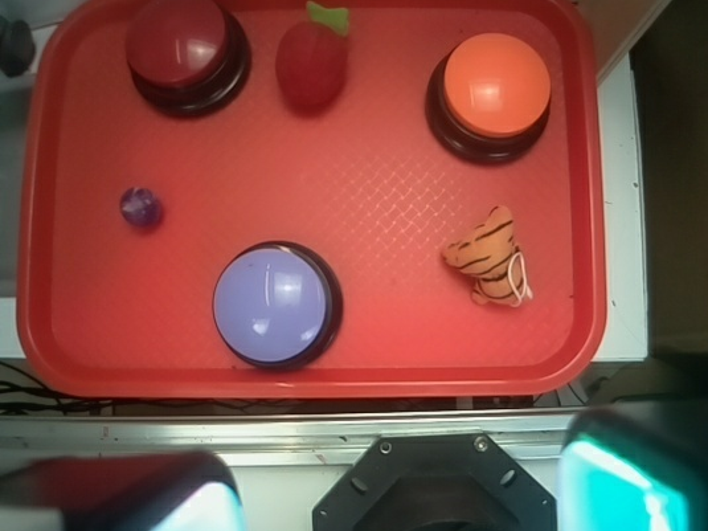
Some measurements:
<question>Would you mind estimating how wide the ball is?</question>
<answer>0.027 meters</answer>
<question>Before the grasp: does the purple button fit within a 0.2 meters grip aperture?</question>
<answer>yes</answer>
